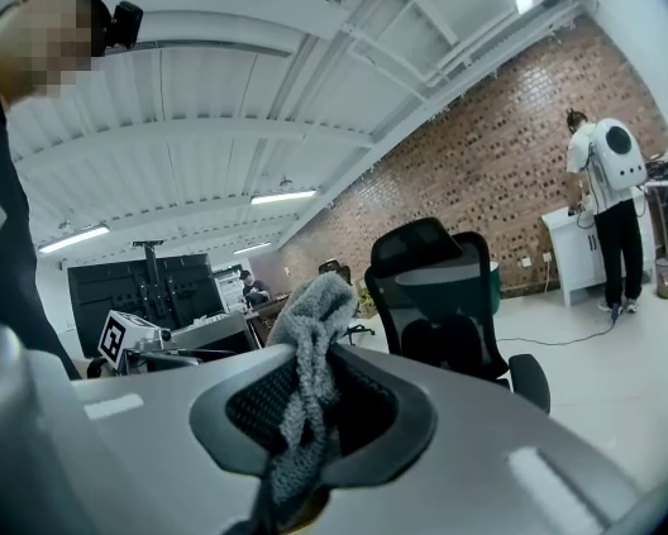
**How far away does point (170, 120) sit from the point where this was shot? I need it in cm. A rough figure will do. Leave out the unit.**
109

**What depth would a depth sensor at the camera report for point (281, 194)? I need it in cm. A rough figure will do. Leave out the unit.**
284

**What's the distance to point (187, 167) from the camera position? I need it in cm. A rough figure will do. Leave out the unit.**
183

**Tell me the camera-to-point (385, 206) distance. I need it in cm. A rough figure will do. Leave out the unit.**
301

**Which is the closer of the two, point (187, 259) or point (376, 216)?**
point (187, 259)

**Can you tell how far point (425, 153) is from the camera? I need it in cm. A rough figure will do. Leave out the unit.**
221

